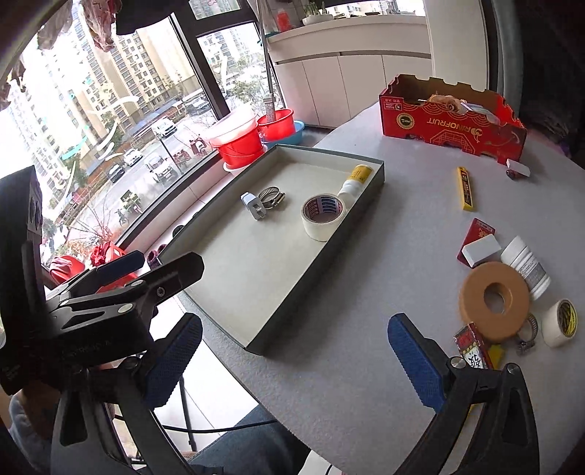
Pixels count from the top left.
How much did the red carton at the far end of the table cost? I can't tell what the carton cost from a photo.
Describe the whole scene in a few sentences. A black gripper reaches over a grey table that holds a shallow tray with a few small items in it, while rolls of tape and other small objects lie loose on the right. A red carton sits at the far end of the table, with pale cabinets behind it. Large windows on the left look out over a street with parked cars and tall buildings.
Estimate, in the real 3D scene, the distance from the white tape roll at column 323, row 216 to the red fruit carton at column 451, row 119. Reply in plain English. Estimated: 297 mm.
Let me know the depth of the white block at column 480, row 250. Reply in plain English. 178 mm from the camera.
i need the depth for the yellow utility knife at column 465, row 188
Reply in plain English. Close to 244 mm.
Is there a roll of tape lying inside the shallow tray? Yes, a roll of tape is lying in the tray.
